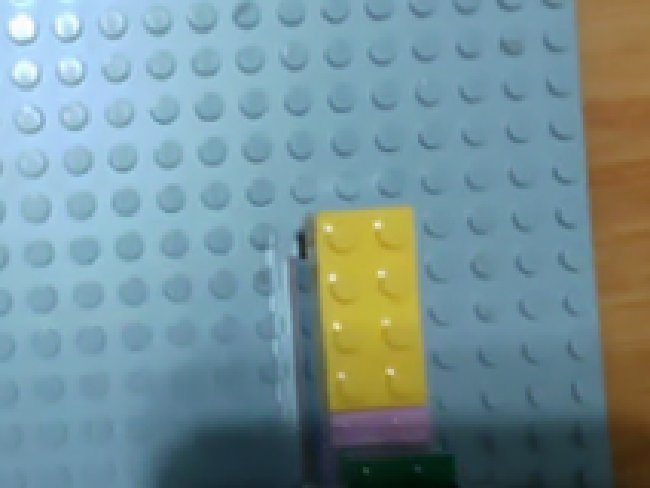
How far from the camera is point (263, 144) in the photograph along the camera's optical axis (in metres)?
0.25

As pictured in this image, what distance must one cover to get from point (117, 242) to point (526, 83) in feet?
0.26

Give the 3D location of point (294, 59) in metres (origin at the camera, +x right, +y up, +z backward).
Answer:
(-0.005, 0.033, -0.247)

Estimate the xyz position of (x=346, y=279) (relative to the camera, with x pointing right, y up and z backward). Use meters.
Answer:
(0.003, -0.006, -0.224)

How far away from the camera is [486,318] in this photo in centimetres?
25.1

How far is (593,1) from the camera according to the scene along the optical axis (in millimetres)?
257

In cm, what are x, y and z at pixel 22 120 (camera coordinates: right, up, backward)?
(-5.3, 2.2, -23.9)

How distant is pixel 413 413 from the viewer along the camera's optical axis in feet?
0.71

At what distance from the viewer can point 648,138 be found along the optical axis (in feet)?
0.85

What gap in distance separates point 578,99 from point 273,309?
0.219ft

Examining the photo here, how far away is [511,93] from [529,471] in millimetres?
67

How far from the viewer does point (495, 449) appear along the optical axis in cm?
25.0

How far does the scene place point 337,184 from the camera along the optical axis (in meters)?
0.25

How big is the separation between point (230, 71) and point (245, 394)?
0.06 meters

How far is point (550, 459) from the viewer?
25.3 centimetres

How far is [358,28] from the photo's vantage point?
9.80 inches
